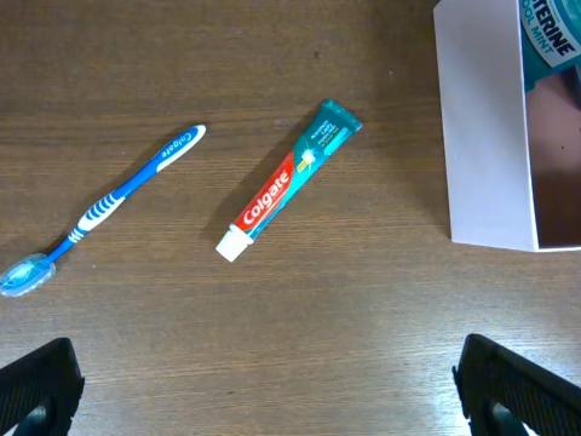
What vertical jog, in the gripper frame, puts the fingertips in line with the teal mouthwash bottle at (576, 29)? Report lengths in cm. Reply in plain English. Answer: The TCP, moving up or down in the gripper frame to center on the teal mouthwash bottle at (576, 29), needs to go 7.1 cm up.
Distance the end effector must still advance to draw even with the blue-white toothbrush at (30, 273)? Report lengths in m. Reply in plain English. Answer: Along the gripper's pointing direction, the blue-white toothbrush at (30, 273) lies ahead of the fingertips by 0.163 m.
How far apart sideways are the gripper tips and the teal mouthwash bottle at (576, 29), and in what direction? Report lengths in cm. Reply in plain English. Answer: With respect to the gripper tips, the lateral displacement of the teal mouthwash bottle at (576, 29) is 16.7 cm to the right.
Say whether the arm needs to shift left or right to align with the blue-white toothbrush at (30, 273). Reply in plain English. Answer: Aligning the TCP with the blue-white toothbrush at (30, 273) requires a shift to the left.
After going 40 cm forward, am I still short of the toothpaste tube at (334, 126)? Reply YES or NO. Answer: NO.
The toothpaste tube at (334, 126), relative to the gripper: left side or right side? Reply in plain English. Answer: Relative to the gripper, the toothpaste tube at (334, 126) is on the right.
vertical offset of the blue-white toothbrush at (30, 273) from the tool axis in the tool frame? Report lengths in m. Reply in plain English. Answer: The TCP, moving up or down in the end effector's frame to center on the blue-white toothbrush at (30, 273), needs to go 0.086 m down.
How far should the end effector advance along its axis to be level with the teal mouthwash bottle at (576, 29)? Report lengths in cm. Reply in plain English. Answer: Only counting the approach direction, the teal mouthwash bottle at (576, 29) is forward of the fingertip plane by 16.6 cm.
